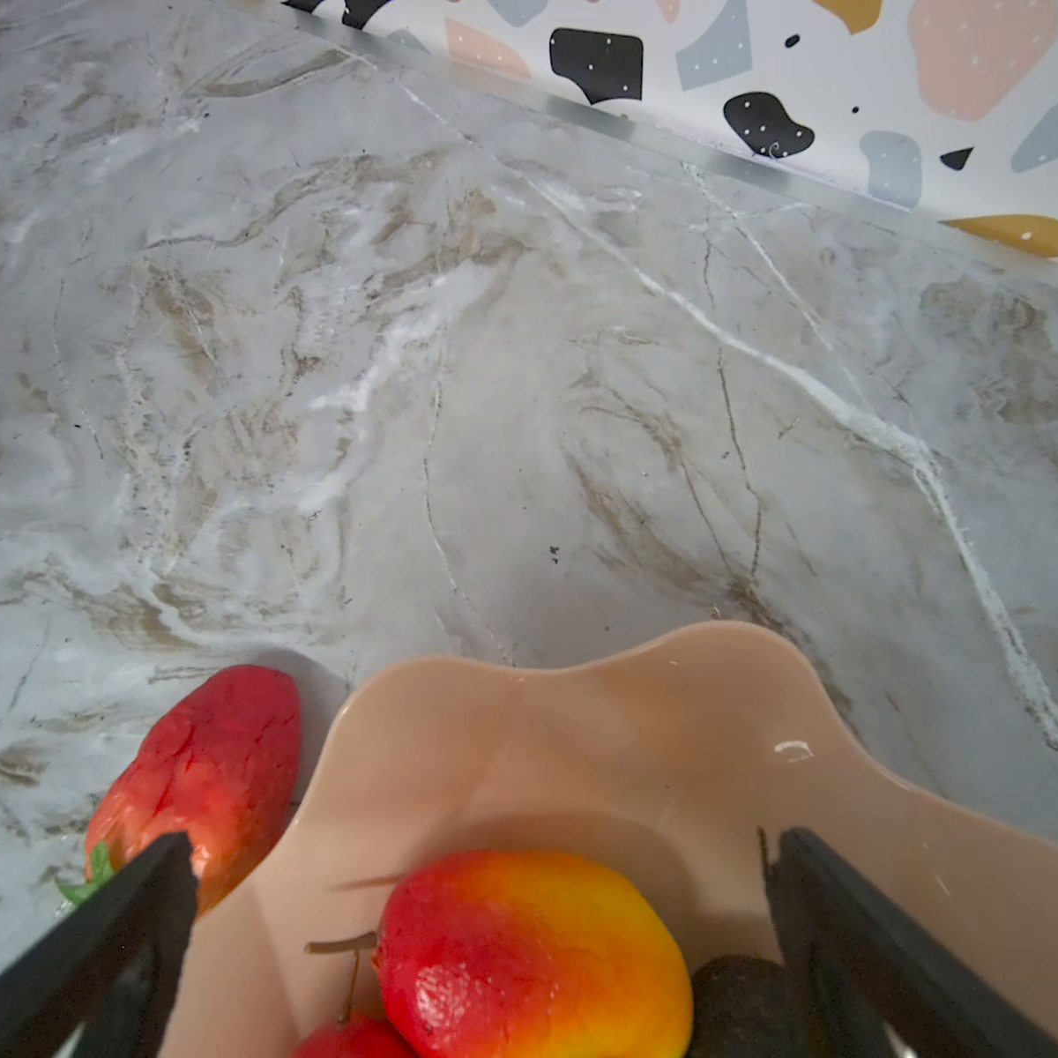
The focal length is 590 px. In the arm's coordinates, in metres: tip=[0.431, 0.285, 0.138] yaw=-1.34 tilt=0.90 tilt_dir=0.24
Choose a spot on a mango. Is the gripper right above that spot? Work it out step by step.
Mango: pixel (530, 960)
Going straight down, the gripper lands at: (494, 848)
Gap right in the picture ≈ 0.008 m
Gap up in the picture ≈ -0.022 m
Picture right, in the arm's axes = (cos(yaw), sin(yaw)) = (cos(-1.34), sin(-1.34)) = (0.229, -0.973)
Picture up, in the arm's axes = (-sin(yaw), cos(yaw)) = (0.973, 0.229)
Move = gap right × picture right + gap up × picture up = 0.008 × (0.229, -0.973) + (-0.022) × (0.973, 0.229) = (-0.020, -0.013) m
Goal = tip + move = (0.431, 0.285) + (-0.020, -0.013) = (0.411, 0.272) m
Distance to move = √((-0.020)² + (-0.013)²) = 0.024 m
Lined up (within 0.02 m)? 0.024 ≥ 0.02, so no
